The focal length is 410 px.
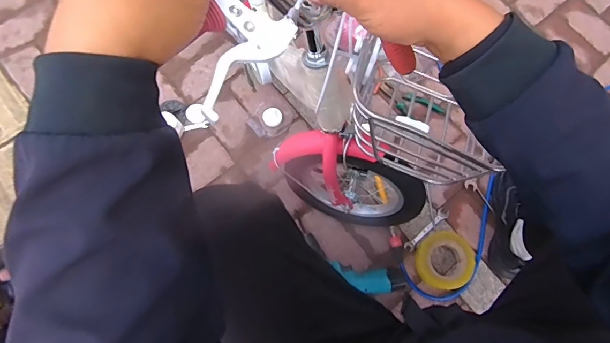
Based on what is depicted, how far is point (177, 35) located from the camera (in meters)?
0.260

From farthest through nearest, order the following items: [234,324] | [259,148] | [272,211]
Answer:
[259,148]
[272,211]
[234,324]

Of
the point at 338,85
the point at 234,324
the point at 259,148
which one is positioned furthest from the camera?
the point at 259,148

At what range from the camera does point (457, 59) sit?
11.49 inches

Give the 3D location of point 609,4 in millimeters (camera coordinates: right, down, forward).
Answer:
(897, -494, 1093)

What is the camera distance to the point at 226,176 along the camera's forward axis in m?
1.039

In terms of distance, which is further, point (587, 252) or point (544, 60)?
point (587, 252)

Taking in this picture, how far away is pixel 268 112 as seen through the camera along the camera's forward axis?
3.452ft

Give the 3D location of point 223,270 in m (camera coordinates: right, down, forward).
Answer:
(-0.089, 0.109, 0.470)

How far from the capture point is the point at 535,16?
1100mm

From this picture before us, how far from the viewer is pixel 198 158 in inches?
40.90

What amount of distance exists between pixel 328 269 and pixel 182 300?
31.0 centimetres

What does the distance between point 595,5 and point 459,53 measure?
3.882ft

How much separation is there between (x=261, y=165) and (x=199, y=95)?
257mm

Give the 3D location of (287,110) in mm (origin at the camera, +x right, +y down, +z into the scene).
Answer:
(-42, -160, 1059)

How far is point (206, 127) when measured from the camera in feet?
3.457

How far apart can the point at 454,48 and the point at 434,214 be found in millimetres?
759

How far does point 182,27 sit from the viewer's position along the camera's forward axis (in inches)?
10.27

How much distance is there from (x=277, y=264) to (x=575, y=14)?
116.6cm

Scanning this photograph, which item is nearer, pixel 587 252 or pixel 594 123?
pixel 594 123

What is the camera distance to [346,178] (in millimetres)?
840

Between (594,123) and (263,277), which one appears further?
(263,277)

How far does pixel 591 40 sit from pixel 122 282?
1.331 meters
